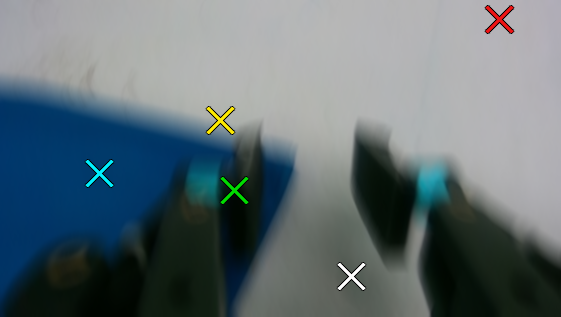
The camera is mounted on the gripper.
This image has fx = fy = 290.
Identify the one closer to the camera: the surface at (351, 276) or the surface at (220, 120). surface at (351, 276)
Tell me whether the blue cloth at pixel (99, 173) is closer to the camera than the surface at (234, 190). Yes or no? no
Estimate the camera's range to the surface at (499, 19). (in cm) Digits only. 15.3
